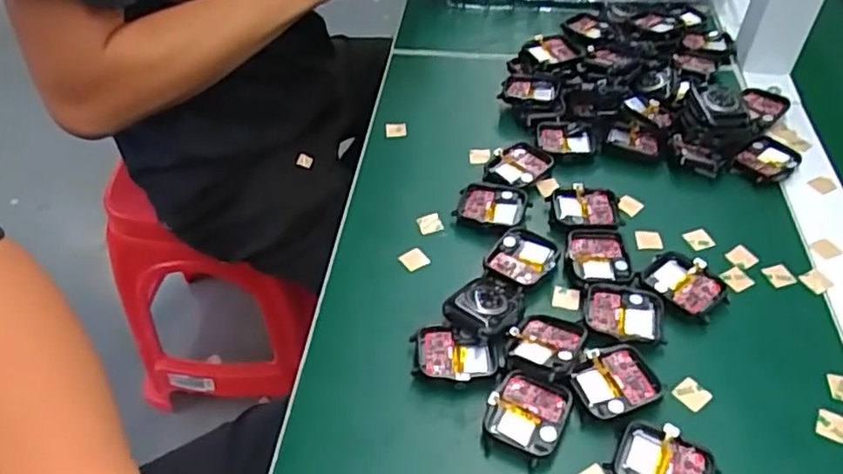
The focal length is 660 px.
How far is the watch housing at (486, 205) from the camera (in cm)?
44.4
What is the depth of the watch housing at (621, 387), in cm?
34.5
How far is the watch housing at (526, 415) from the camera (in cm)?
33.3
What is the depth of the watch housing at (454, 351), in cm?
36.0
